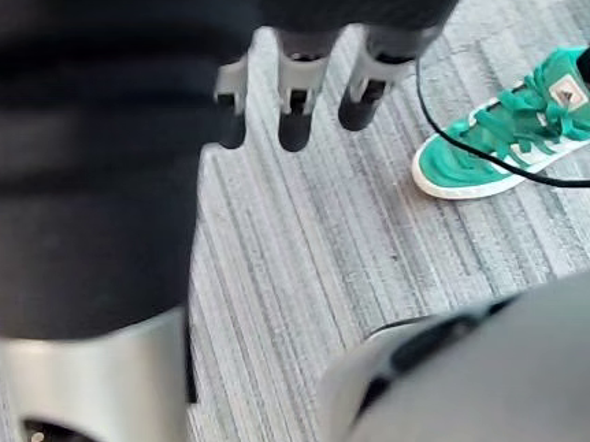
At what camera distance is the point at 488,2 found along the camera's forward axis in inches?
22.80

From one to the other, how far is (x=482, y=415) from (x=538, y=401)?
2.0 centimetres

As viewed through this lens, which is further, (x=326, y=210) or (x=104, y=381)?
(x=326, y=210)

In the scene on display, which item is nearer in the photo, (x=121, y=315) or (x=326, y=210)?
(x=121, y=315)

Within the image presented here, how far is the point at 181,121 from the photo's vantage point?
0.049 m

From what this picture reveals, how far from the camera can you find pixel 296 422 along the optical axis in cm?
54.8

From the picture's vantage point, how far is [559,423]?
0.393 ft

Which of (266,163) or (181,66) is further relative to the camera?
(266,163)

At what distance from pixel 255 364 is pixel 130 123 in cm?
57.3

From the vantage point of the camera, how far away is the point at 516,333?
153 mm

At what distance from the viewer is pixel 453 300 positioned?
530mm

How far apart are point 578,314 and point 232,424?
534 millimetres

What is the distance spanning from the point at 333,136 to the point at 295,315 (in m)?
0.255

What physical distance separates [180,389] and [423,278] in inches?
20.21

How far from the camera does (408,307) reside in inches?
21.25

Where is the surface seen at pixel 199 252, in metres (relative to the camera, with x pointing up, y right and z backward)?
(-0.048, -0.148, -0.621)

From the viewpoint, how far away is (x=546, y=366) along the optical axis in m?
0.133

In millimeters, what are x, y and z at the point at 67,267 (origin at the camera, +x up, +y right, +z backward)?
(-6, -28, -48)

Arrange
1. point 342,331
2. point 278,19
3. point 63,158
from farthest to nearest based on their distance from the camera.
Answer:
point 342,331 > point 278,19 > point 63,158

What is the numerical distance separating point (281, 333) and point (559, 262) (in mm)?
335

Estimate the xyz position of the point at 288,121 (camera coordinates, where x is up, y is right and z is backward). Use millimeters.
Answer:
(45, -4, -189)

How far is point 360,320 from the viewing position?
549 millimetres

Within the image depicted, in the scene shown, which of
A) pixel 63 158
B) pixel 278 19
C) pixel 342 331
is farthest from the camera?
pixel 342 331
